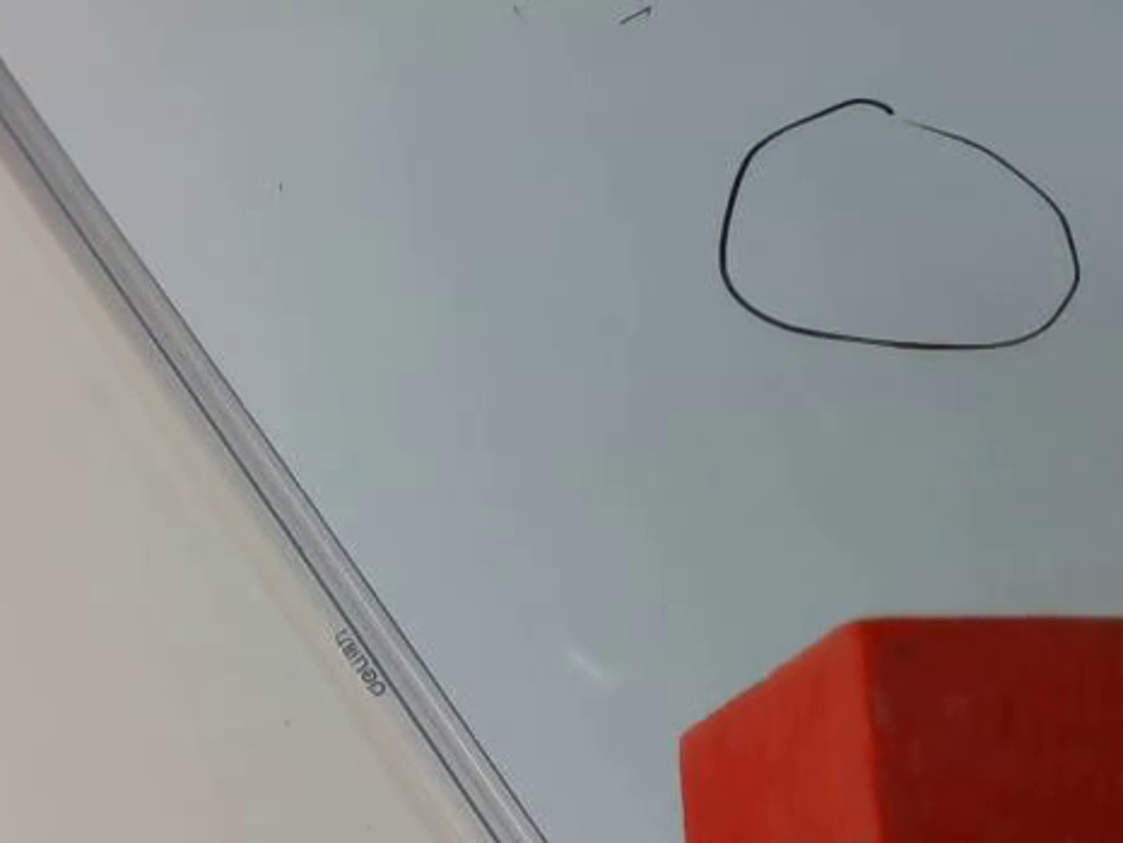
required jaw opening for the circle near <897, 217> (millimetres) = 106
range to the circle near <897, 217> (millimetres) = 455
